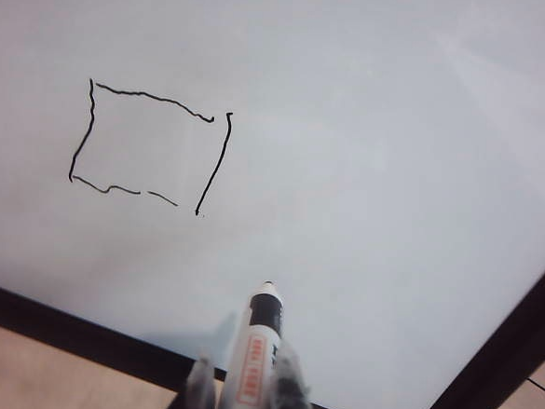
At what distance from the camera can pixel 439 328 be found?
0.334 meters

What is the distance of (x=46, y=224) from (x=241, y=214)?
182mm

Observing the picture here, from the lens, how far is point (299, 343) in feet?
1.244

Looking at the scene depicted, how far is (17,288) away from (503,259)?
1.449 feet

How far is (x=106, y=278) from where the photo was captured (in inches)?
15.51

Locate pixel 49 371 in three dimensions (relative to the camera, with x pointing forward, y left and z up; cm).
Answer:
(111.3, 57.4, -43.0)

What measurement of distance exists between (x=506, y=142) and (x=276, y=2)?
0.512ft

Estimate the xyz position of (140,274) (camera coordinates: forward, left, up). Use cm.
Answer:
(38.1, 11.8, -6.2)

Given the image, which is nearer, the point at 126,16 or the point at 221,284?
the point at 126,16

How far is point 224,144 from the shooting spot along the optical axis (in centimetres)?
29.3

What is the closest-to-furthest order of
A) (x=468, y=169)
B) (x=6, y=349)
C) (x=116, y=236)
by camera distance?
(x=468, y=169), (x=116, y=236), (x=6, y=349)

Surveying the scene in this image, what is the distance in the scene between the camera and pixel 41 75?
0.299 meters

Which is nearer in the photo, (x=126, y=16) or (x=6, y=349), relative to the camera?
(x=126, y=16)

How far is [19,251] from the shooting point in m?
0.403

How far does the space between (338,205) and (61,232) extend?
0.803 feet

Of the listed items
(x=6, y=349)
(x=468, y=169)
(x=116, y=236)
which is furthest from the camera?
(x=6, y=349)

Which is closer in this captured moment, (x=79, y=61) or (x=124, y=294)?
(x=79, y=61)

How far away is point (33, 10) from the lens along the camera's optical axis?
276 mm

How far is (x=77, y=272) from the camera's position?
40.0 centimetres

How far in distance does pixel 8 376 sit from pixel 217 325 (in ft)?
3.203

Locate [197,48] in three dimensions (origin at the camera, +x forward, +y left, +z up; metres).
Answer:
(0.263, 0.046, 0.096)

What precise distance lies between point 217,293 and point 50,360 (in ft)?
3.249

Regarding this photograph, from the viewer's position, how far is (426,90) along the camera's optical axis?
243mm
